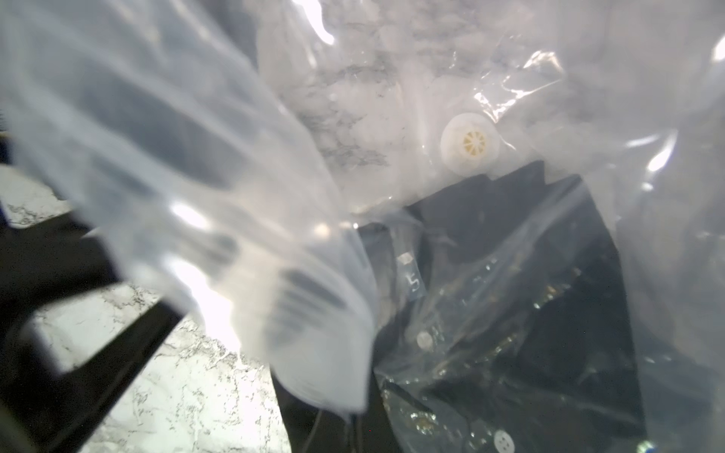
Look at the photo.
Q1. Is point (337, 43) nearer the camera than point (208, 340), or is it the reverse?
A1. Point (208, 340)

Q2. Is point (363, 340) nearer the camera than point (507, 36), or is it the reverse?
A2. Point (363, 340)

Q3. Distance of point (345, 66) from the lens?
A3. 0.286 m

Q4. Guess how far point (335, 74) is from the lens.
A4. 0.286 m

Q5. What's the 3D distance point (507, 36) to point (208, 340)?
A5. 0.421 m

